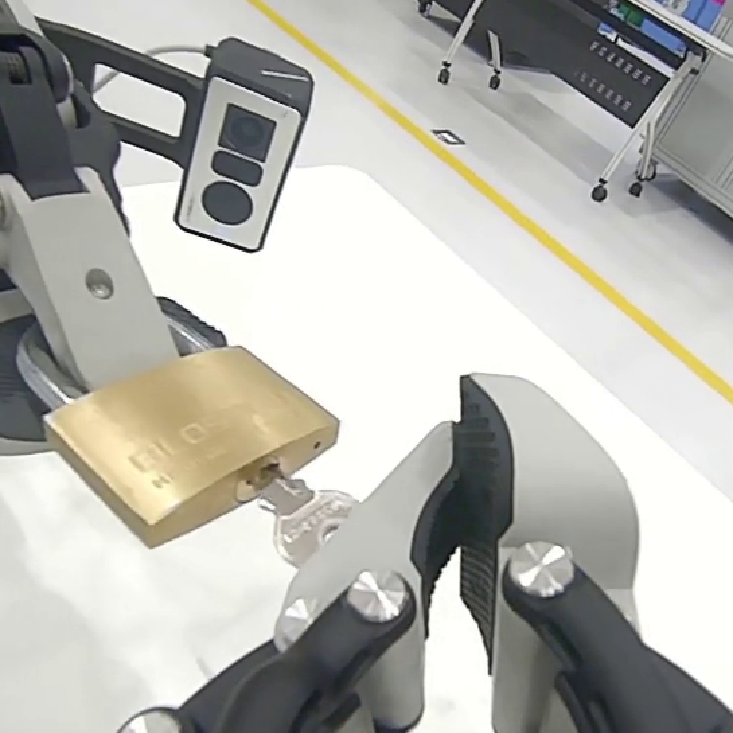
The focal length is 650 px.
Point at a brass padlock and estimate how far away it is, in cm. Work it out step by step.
Pixel: (193, 436)
Endpoints: (90, 486), (292, 385)
Apparent size = sqrt((292 - 90)^2 + (486 - 385)^2) = 226 px
Physical size ≈ 4.6 cm
Distance from the camera = focal length * physical size / apparent size = 650 * 4.6 / 226 = 13.2 cm
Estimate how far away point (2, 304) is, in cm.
15.1
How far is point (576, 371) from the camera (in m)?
0.534
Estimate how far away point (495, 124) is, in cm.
277.0
